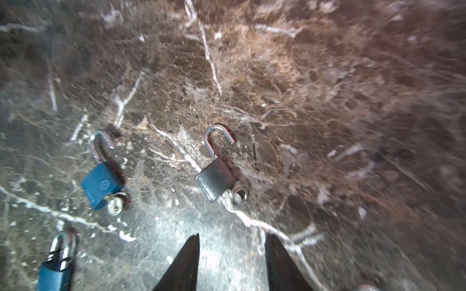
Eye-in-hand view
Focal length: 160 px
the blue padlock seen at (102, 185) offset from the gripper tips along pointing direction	0.08 m
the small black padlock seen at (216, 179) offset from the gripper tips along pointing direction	0.06 m
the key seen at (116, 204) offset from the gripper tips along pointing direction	0.08 m
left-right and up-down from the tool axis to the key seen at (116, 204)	left: 0.13 m, down: 0.04 m
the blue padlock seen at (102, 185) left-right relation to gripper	left
